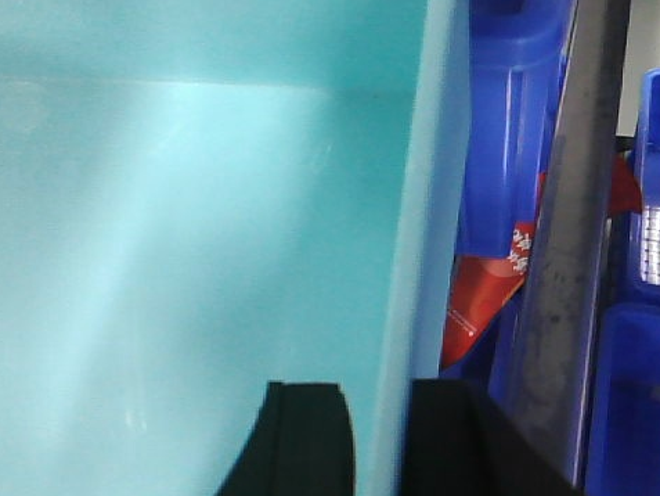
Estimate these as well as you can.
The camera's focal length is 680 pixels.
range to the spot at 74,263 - 22.5 cm
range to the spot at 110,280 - 22.3 cm
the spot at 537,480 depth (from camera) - 8.1 cm
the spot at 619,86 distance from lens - 39.8 cm
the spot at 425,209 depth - 12.2 cm
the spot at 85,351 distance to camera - 22.1 cm
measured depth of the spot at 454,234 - 22.4 cm
